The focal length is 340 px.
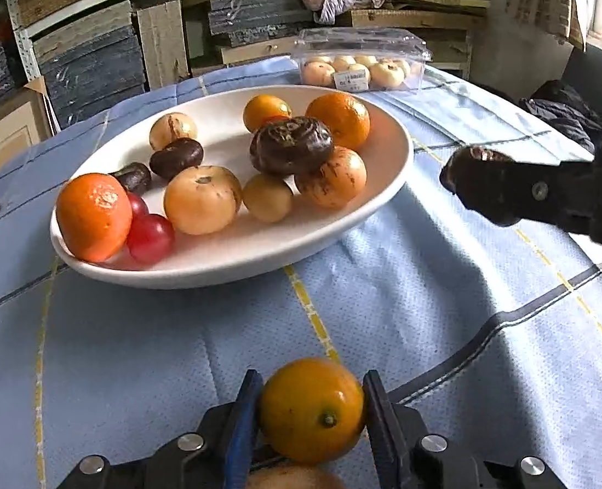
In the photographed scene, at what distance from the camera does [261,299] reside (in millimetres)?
166

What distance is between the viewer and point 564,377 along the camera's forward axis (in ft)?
0.385

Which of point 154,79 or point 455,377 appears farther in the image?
point 154,79

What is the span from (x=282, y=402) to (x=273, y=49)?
1.346 m

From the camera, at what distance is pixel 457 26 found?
3.827 ft

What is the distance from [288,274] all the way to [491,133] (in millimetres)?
278

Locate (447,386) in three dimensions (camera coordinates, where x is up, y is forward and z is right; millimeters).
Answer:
(-59, 125, 63)

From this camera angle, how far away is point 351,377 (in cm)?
10.2

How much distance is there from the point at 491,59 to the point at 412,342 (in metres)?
1.738

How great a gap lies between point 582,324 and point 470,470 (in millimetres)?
144

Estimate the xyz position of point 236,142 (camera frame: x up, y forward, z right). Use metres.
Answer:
(0.092, 0.287, -0.057)

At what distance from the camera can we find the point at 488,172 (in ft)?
0.330

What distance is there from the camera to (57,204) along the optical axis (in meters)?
0.139

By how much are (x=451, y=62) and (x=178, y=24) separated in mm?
1185

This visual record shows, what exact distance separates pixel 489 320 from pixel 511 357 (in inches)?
0.86

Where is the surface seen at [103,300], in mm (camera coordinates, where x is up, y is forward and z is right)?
(-29, 174, -118)

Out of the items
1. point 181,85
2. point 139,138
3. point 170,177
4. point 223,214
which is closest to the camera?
point 223,214

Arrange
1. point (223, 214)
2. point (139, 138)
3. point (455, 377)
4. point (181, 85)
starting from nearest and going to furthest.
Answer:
1. point (455, 377)
2. point (223, 214)
3. point (139, 138)
4. point (181, 85)

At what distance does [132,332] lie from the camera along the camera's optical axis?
157 millimetres

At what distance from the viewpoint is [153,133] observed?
264 millimetres

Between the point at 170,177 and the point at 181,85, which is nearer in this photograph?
the point at 170,177

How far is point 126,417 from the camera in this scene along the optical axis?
0.402 feet

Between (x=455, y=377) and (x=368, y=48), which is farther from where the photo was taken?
(x=368, y=48)
